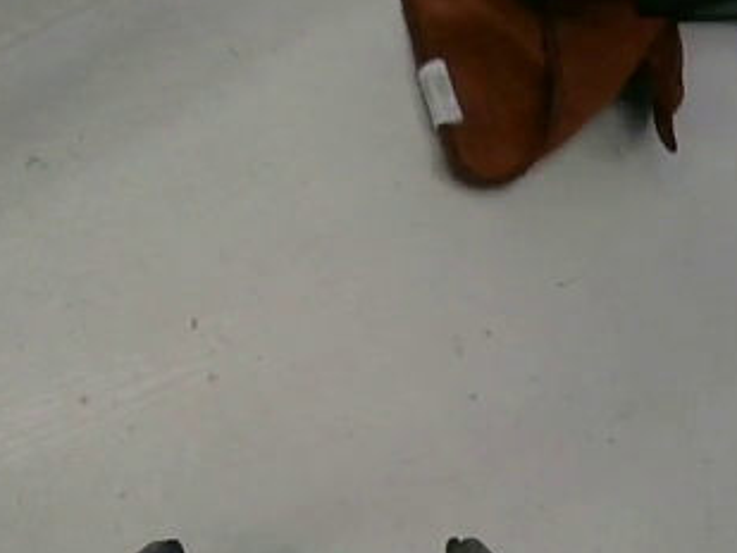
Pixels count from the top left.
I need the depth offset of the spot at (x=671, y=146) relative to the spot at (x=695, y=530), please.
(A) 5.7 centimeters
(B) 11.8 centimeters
(A)
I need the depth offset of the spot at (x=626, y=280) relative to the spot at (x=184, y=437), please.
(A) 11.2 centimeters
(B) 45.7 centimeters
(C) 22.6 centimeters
(A)
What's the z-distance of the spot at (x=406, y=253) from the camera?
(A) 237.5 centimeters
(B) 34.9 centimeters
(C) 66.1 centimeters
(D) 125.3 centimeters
(B)
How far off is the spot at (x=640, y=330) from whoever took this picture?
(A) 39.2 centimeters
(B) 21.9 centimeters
(A)
